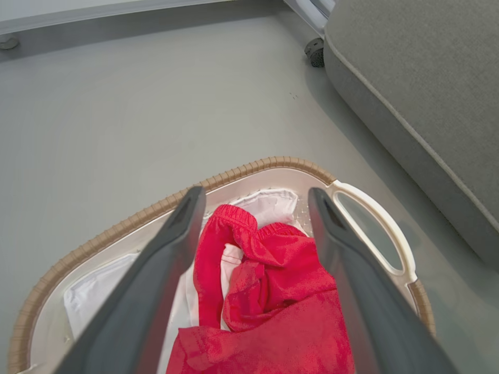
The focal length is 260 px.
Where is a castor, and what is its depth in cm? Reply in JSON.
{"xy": [314, 53], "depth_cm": 56.5}
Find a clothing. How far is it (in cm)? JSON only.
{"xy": [276, 295], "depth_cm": 23.9}
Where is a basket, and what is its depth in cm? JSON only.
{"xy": [123, 228], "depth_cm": 20.6}
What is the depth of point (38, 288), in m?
0.171
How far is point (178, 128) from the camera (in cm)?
44.0
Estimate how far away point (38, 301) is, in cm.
17.0
